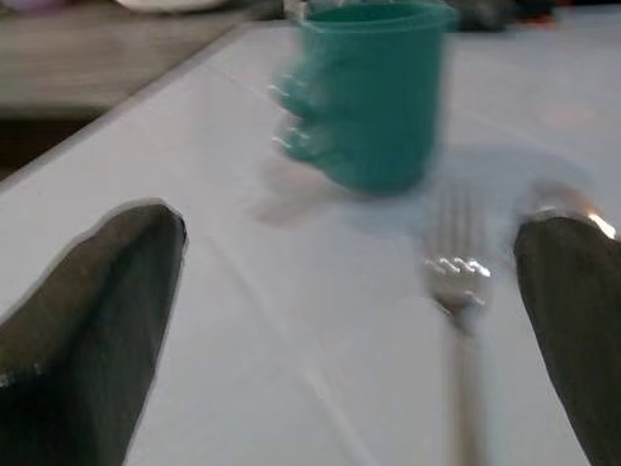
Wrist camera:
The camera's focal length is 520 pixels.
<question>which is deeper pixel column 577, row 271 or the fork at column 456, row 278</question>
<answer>Probably the fork at column 456, row 278.</answer>
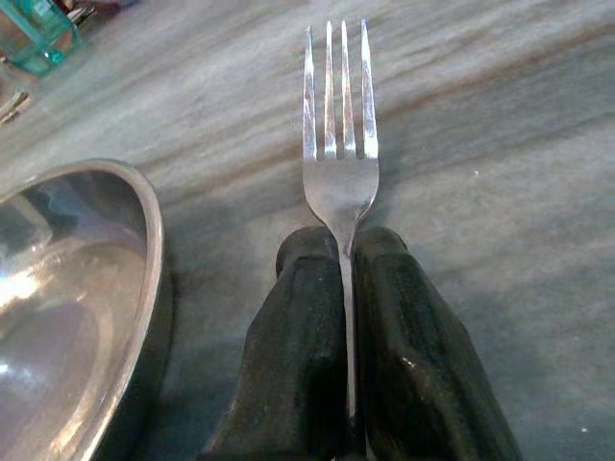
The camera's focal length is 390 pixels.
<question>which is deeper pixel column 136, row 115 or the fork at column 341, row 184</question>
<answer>Probably pixel column 136, row 115.</answer>
